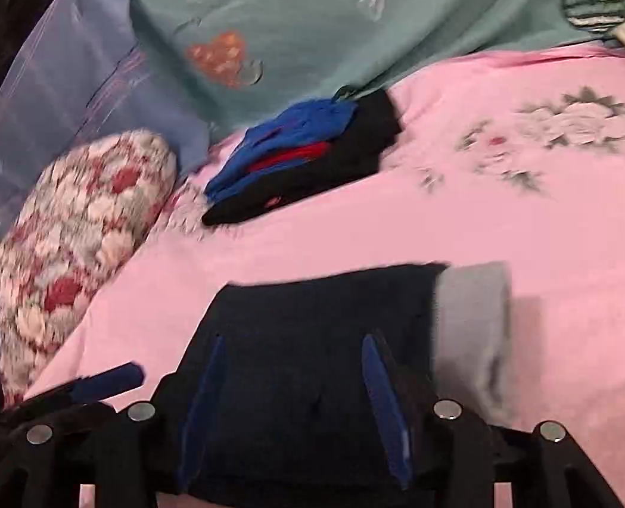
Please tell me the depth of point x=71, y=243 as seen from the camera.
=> about 23.2 inches
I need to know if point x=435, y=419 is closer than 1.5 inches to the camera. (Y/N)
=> N
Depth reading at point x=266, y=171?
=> about 20.3 inches
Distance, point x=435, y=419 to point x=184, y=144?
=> about 33.0 inches
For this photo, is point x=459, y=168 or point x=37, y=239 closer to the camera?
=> point x=459, y=168
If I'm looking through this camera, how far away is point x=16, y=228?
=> about 29.4 inches
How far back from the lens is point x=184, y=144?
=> about 31.0 inches
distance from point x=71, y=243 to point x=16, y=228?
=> about 14.7 inches
